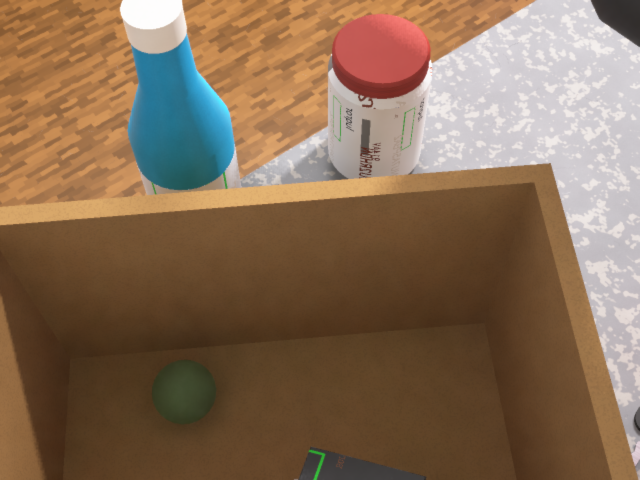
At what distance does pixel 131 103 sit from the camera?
179.9 cm

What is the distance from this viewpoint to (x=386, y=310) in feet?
1.831

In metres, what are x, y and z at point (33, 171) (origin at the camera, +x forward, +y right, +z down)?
(1.713, -0.564, -0.135)

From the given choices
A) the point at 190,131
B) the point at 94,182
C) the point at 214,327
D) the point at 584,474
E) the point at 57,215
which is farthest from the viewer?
the point at 94,182

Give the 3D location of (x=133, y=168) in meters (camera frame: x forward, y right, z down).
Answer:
(1.715, -0.367, -0.141)

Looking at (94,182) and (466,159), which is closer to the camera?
(466,159)

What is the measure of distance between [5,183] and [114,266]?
1.324 m

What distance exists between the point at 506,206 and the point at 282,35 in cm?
150.3

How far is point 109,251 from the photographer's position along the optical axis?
46.6cm

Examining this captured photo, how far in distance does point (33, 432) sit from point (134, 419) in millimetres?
82

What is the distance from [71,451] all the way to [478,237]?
0.934 ft

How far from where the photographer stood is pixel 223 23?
191.3 centimetres

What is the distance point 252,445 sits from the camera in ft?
1.793

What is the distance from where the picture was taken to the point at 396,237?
48.0 centimetres

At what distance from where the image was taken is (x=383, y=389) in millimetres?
565

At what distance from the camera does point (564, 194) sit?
0.645 metres

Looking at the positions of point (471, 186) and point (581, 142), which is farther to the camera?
point (581, 142)
